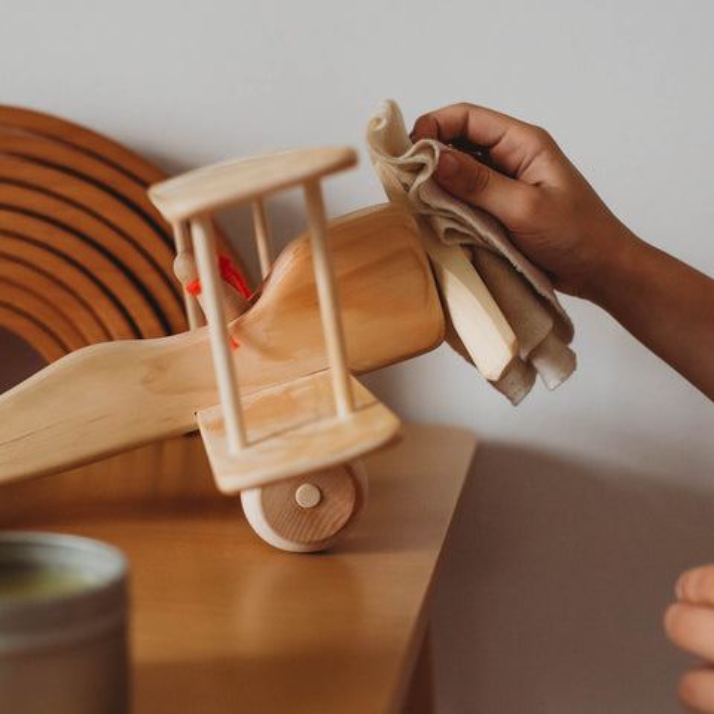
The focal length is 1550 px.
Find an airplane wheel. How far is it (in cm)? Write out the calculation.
Position in the image: (307, 507)
Edges: (250, 524), (366, 488)
Size in pixels = √((366 − 250)² + (524 − 488)²) = 121 px
Real size ≈ 5.9 cm
Depth = focal length × real size ÷ size in pixels = 1550 × 5.9 ÷ 121 = 75.6 cm
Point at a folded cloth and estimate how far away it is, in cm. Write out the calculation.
Position in the image: (485, 249)
Edges: (375, 109), (565, 377)
Size in pixels = √((565 − 375)² + (377 − 109)²) = 329 px
Real size ≈ 16.4 cm
Depth = focal length × real size ÷ size in pixels = 1550 × 16.4 ÷ 329 = 77.3 cm
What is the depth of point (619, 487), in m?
1.04
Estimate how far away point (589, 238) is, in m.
0.83
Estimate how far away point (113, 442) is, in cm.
77.1
